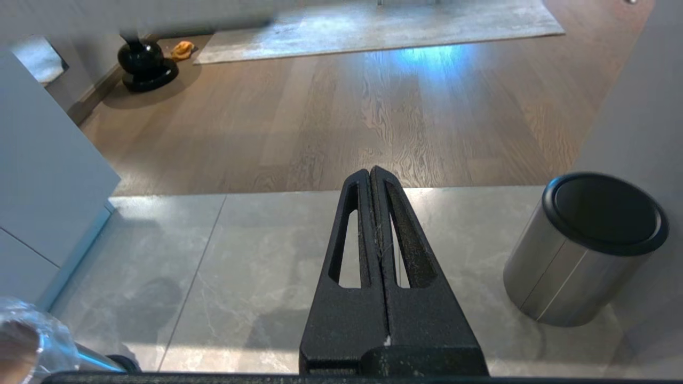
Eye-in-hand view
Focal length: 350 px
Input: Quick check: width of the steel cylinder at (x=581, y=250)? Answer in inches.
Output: 9.2 in, roughly.
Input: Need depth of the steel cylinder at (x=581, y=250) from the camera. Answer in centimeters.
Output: Depth: 60.7 cm.
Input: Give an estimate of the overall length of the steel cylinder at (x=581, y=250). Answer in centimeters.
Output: Somewhere around 35.4 cm.
